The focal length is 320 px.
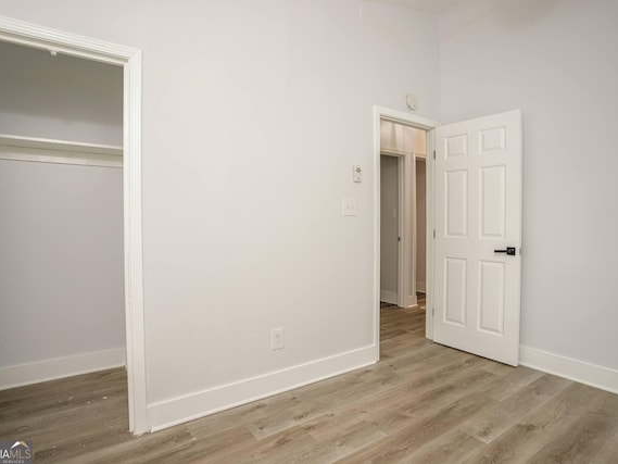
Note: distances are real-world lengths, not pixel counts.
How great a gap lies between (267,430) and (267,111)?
78.9 inches

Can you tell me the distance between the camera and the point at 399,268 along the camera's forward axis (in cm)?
458

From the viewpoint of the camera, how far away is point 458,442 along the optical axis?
1.71 m

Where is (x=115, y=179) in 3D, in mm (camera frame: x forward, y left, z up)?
(2717, 1630, 440)

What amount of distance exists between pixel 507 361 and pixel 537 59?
2.50 m

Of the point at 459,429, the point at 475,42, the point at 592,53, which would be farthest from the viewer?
the point at 475,42

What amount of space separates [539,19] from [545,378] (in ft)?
9.37

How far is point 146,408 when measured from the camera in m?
1.83

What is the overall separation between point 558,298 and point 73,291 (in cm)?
386

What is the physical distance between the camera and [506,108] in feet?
9.22

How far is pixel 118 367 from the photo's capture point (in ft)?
8.90

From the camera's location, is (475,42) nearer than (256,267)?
No

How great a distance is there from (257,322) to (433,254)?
1.96 meters

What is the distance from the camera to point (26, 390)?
232cm

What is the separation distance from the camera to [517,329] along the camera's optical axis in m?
2.61

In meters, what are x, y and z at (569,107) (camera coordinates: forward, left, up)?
(2.45, -2.00, 0.96)

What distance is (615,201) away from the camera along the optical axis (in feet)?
7.36

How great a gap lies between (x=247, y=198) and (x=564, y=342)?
105 inches

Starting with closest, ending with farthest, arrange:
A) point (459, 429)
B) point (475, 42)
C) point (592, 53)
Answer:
point (459, 429)
point (592, 53)
point (475, 42)

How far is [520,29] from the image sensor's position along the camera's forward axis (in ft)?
8.90

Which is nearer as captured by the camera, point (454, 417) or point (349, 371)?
point (454, 417)

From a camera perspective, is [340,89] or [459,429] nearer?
[459,429]

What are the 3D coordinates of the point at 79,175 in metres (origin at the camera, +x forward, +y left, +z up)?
(2.59, 1.84, 0.45)
